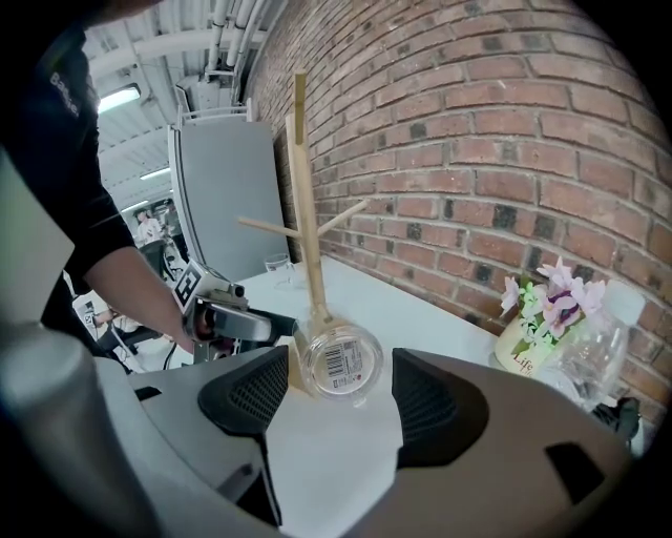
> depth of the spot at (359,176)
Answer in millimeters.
439 mm
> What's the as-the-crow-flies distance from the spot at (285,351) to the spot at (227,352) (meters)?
0.162 m
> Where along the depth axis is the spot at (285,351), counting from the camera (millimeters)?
96 mm
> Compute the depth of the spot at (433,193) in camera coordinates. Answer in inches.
11.5 in
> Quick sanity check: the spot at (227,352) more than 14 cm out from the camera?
Yes
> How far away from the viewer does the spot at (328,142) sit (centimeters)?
48.6 cm
